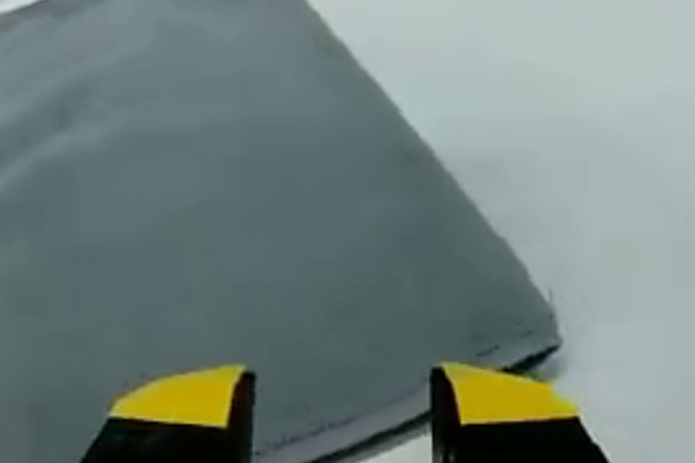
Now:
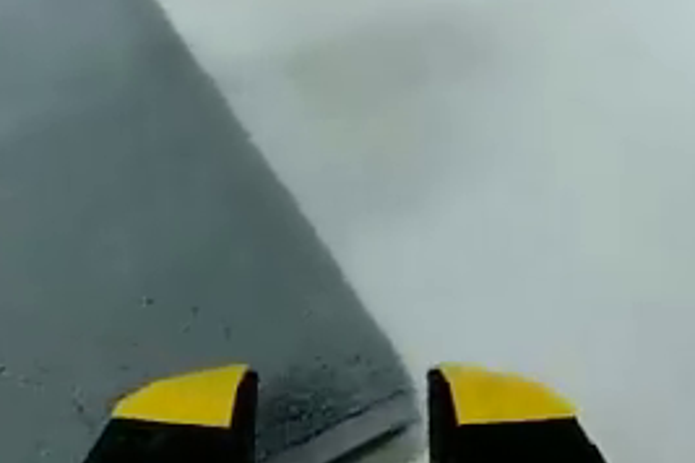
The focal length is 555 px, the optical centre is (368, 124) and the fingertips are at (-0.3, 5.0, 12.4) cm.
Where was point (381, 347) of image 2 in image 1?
[543, 312]
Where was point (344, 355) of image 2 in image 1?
[513, 312]
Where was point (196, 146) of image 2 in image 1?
[371, 149]
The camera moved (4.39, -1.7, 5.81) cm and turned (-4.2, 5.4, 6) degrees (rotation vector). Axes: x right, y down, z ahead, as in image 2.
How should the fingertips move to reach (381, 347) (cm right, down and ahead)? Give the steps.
In image 1: (543, 312)
Lens distortion: large, but it has little effect on this depth
Corrected for the turn = (543, 312) rotated by (4.2, -5.4, -6) degrees = (500, 248)
Disparity in x = 500 - 381 = 119 px
Pixels from centre = 500 - 368 = 132 px
Depth = (focal length · move right - pixels from centre · move ahead) / disparity = (555 · 4.39 - 132 · 5.81) / 119 = (2436.45 - 766.92) / 119 = 1669.53 / 119 = 14.0 cm
Right of the camera ≈ 0.3 cm
Down from the camera ≈ 6.0 cm
From the fingertips = (right, down, depth) - fingertips = (0.3, 6.0, 14.0) - (-0.3, 5.0, 12.4) = (0.6, 1.0, 1.6) cm
Between the fingers? no
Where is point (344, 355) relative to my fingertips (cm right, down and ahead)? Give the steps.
In image 1: (513, 312)
Lens distortion: too large to triangulate
Depth ≈ 14.3 cm
Right of the camera ≈ -0.6 cm
Down from the camera ≈ 6.3 cm
From the fingertips = (right, down, depth) - fingertips = (-0.6, 6.3, 14.3) - (-0.3, 5.0, 12.4) = (-0.3, 1.3, 1.9) cm
Between the fingers? no
